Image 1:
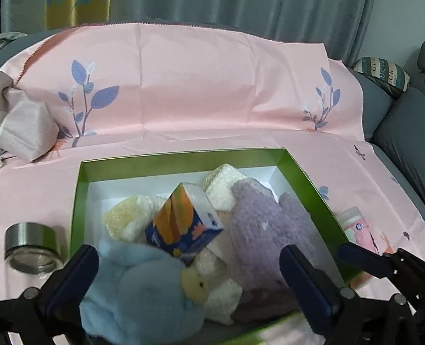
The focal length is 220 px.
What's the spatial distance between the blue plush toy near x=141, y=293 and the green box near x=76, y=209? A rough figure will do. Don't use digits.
ten centimetres
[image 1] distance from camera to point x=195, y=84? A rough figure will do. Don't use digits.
forty-one centimetres
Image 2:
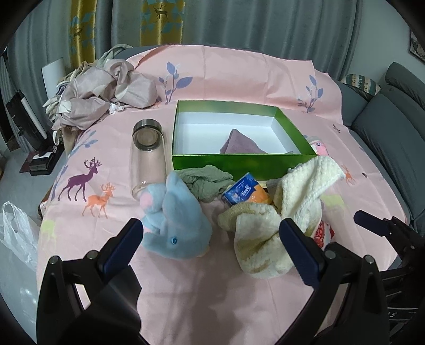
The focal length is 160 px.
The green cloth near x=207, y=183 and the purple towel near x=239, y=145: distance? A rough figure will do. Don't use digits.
eleven centimetres
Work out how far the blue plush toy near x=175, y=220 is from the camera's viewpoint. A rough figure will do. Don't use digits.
fifteen centimetres
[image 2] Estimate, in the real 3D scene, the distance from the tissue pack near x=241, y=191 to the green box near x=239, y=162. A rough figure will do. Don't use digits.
five centimetres
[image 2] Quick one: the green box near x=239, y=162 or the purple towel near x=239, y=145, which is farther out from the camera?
the purple towel
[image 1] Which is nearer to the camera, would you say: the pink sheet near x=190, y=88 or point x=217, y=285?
point x=217, y=285
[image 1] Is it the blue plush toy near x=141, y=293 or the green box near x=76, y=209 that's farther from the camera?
the green box
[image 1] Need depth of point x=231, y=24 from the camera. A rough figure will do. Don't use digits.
seventy-seven centimetres
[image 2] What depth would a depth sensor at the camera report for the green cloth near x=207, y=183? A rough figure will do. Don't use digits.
twenty-four centimetres
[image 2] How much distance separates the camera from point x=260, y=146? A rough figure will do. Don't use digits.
thirty-eight centimetres
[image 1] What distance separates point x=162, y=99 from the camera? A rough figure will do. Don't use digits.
forty centimetres
